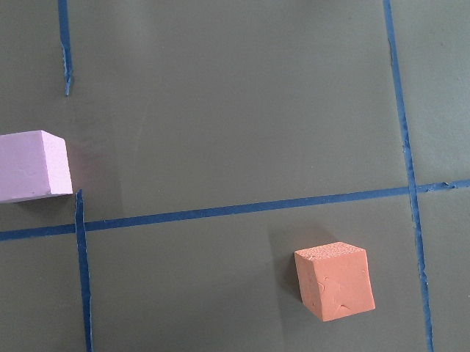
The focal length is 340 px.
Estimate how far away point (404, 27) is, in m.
0.44
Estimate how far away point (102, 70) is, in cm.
38.1
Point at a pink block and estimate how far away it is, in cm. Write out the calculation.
Location: (34, 172)
Edges: (27, 132), (36, 198)
Size in the image = √((36 - 27)² + (198 - 132)²) = 67 px
Physical size ≈ 6.1 cm
Depth = focal length · physical size / size in the image = 340 · 6.1 / 67 = 31.0 cm
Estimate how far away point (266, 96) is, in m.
0.41
